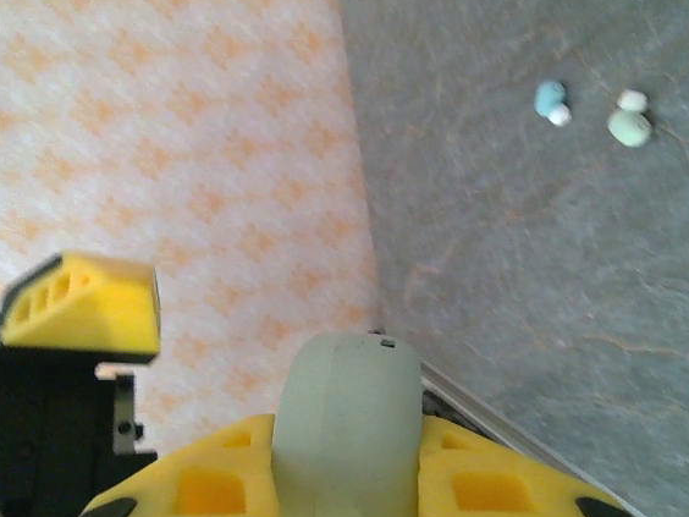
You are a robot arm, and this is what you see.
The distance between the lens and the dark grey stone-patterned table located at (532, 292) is 36 cm.
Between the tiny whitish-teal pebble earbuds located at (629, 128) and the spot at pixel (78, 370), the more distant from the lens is the tiny whitish-teal pebble earbuds located at (629, 128).
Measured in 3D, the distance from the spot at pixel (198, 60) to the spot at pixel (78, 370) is 59 cm.
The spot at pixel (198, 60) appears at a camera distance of 68 cm.
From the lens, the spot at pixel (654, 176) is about 24 cm away.
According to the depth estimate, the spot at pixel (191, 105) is 69 cm from the camera.
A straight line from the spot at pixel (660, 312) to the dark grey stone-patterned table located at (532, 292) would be 11 cm long.
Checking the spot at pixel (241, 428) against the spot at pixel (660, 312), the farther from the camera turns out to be the spot at pixel (660, 312).
